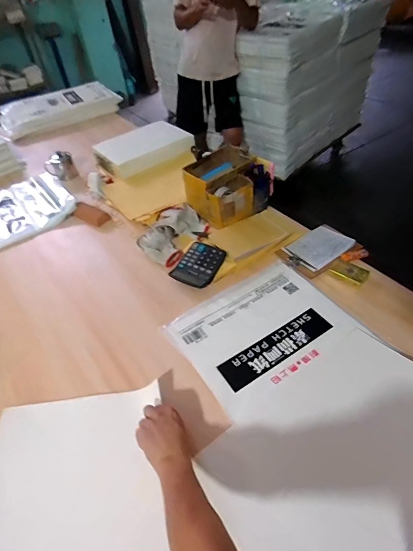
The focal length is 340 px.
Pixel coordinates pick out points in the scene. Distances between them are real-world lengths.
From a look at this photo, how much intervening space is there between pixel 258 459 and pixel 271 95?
2088mm

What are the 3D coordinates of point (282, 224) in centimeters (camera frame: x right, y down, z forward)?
(24.7, -16.7, 111.5)

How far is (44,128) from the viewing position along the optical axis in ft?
5.879

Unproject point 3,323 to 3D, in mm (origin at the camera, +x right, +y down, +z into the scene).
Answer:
(-551, 130, 934)

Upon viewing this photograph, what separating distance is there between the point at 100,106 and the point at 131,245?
1.253 metres

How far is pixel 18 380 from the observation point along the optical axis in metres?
0.793

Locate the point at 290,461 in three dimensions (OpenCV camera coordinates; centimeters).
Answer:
(15.3, 34.0, 62.9)

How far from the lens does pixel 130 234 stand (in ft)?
3.704

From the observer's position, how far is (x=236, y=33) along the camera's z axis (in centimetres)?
196.1

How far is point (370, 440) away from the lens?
0.639 metres

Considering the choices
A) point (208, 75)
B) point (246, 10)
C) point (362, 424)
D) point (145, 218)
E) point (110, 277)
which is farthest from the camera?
point (208, 75)

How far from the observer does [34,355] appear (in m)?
0.841

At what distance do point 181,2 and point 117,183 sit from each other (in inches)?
51.67

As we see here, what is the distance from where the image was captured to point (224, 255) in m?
0.969

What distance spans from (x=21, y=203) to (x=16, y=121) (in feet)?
2.402

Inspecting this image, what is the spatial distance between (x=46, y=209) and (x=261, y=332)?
957mm

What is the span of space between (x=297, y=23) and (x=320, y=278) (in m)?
1.838

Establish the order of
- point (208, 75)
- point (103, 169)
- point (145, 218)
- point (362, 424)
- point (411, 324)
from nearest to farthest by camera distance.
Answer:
point (362, 424) < point (411, 324) < point (145, 218) < point (103, 169) < point (208, 75)

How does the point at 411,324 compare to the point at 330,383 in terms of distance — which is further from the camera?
the point at 411,324

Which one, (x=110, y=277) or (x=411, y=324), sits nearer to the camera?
(x=411, y=324)

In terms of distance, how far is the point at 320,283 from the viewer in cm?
90.9

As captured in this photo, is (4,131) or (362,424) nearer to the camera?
(362,424)

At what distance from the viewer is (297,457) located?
0.633 metres
